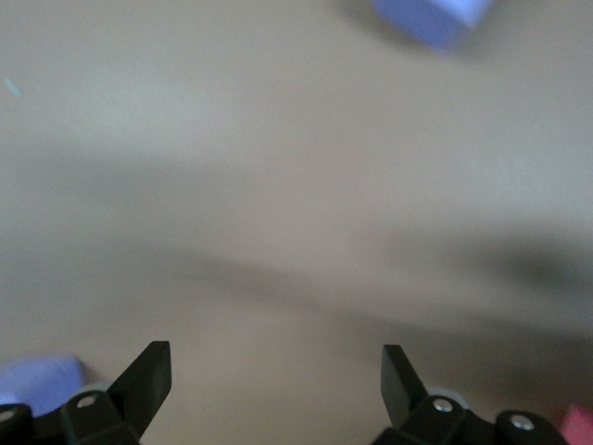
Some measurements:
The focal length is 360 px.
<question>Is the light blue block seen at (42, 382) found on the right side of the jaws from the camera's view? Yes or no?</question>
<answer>no</answer>
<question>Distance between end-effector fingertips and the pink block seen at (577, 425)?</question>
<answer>approx. 26.9 centimeters</answer>
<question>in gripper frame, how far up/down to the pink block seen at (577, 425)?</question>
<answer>down 10.2 centimeters</answer>
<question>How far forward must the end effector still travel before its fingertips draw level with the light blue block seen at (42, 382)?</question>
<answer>approx. 12.2 centimeters</answer>
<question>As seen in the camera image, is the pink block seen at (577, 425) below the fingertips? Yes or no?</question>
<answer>yes</answer>
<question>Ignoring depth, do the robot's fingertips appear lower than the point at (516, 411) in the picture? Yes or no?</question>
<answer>no</answer>
